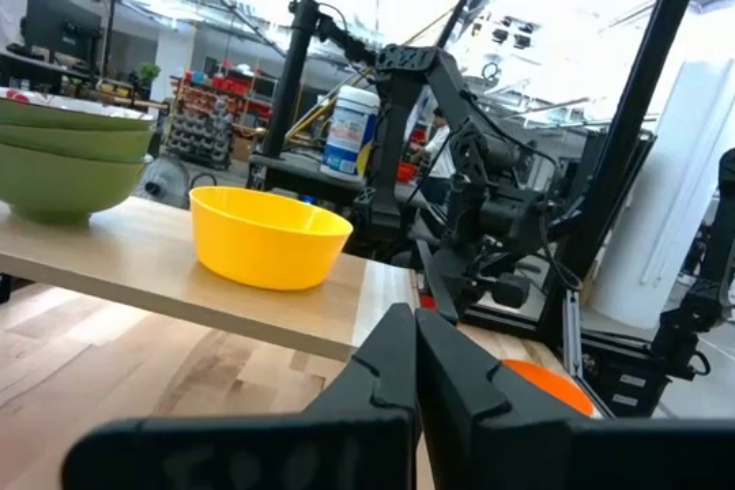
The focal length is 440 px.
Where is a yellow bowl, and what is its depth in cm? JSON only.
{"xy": [270, 238], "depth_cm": 27.3}
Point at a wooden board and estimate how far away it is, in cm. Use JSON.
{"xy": [121, 259], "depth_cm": 28.1}
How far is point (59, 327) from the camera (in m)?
0.42
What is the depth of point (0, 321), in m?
0.41
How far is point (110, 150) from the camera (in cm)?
30.4
